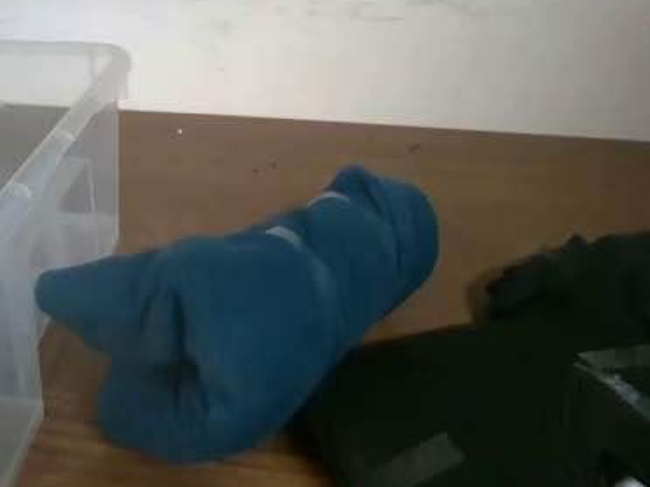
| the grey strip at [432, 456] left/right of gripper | right |
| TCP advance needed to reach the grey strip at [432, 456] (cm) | 8.4 |
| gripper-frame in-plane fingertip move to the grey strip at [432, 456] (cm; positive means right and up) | 7.0, -10.7 |
